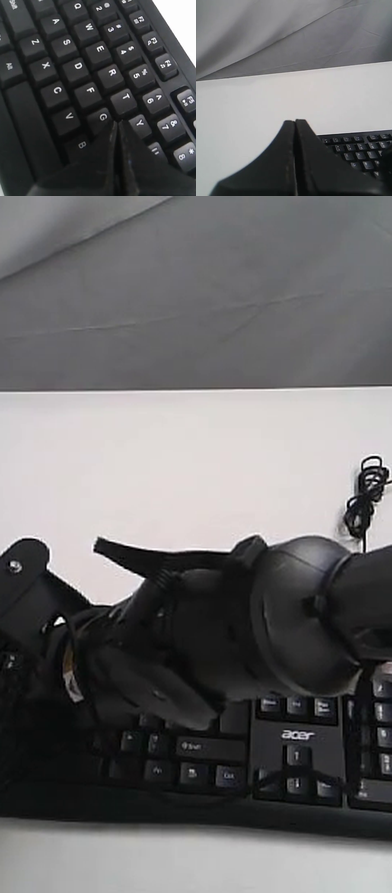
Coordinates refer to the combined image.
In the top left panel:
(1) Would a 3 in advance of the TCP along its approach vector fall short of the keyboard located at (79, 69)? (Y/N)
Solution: N
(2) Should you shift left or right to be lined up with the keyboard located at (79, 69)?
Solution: Left
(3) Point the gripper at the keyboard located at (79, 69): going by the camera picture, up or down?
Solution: Up
